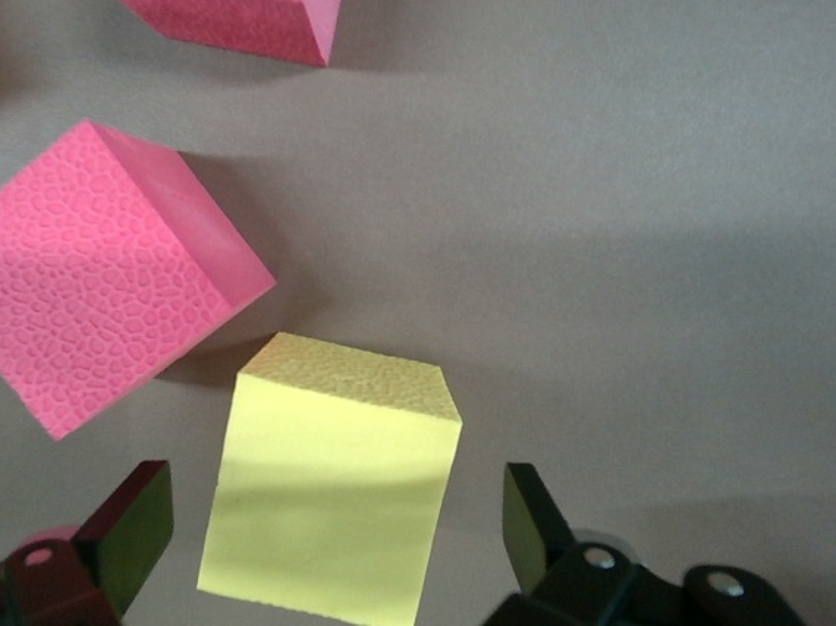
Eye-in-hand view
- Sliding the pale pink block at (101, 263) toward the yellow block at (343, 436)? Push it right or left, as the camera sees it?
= right
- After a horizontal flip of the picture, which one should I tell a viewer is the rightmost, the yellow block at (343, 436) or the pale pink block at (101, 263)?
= the pale pink block
